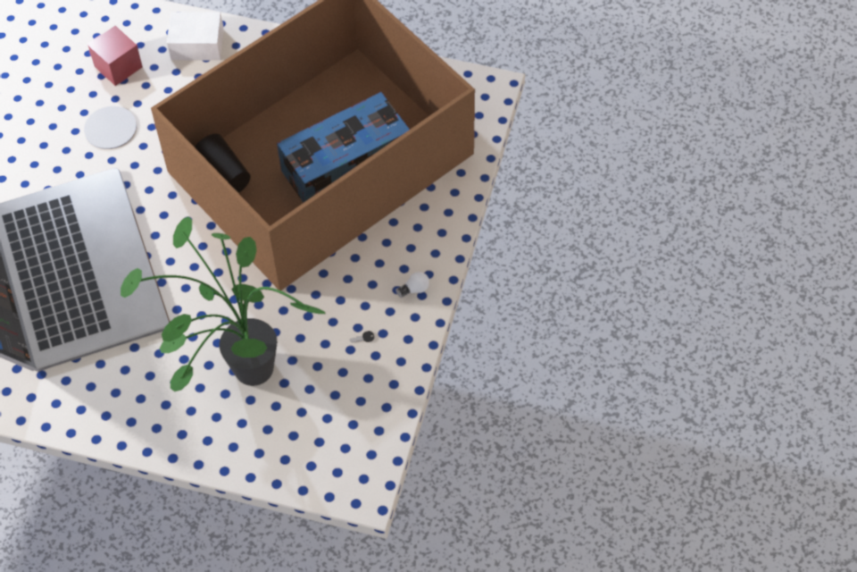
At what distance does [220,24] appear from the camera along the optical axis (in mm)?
2728

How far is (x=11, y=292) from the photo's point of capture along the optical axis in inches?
97.51

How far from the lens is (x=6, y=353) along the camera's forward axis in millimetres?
2367

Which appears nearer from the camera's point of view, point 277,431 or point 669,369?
point 277,431

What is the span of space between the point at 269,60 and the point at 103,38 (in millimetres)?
308

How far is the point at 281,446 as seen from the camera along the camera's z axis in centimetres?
236.0

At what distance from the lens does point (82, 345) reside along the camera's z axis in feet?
8.002

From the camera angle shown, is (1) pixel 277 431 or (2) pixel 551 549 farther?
(2) pixel 551 549

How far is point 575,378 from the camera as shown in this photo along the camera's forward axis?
3.138 meters

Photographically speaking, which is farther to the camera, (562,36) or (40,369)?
(562,36)

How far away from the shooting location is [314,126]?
2562mm

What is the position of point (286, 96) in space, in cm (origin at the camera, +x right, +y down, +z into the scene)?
(-23.8, -31.5, 269.0)

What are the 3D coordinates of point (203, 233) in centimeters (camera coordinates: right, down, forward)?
(-35.6, -8.3, 255.5)

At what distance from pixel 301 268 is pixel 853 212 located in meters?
1.368

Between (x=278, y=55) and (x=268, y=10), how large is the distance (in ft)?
3.518

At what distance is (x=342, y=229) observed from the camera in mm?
2497

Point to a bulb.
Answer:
[414,284]

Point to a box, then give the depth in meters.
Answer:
(338, 145), 2.542 meters

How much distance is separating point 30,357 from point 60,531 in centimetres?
66.9
